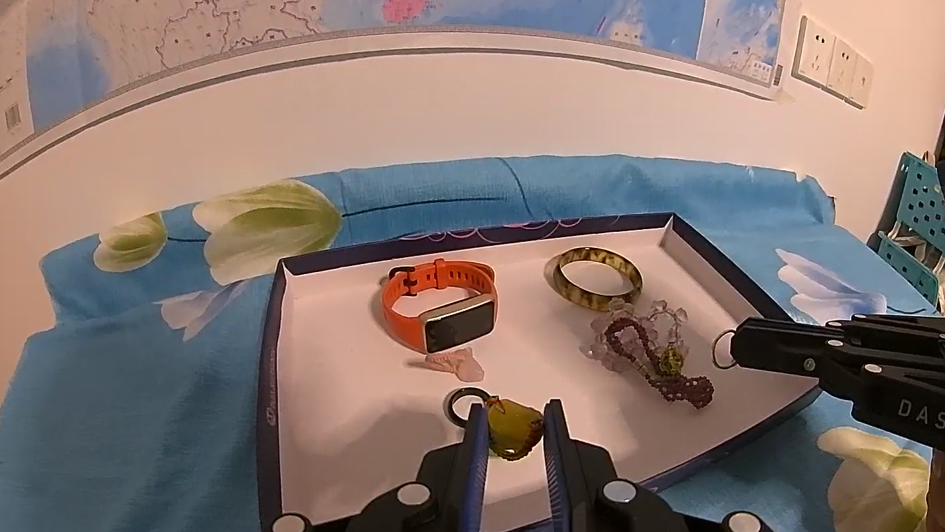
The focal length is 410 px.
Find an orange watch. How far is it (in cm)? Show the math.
Pixel: (447, 326)
Endpoints: (383, 315), (495, 294)
Span in pixels = √((495 - 383)² + (315 - 294)²) = 114 px
Physical span ≈ 6.1 cm
Distance = focal length × physical span / span in pixels = 410 × 6.1 / 114 = 21.9 cm
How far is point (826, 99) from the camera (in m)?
0.405
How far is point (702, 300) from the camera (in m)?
0.278
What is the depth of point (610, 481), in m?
0.081
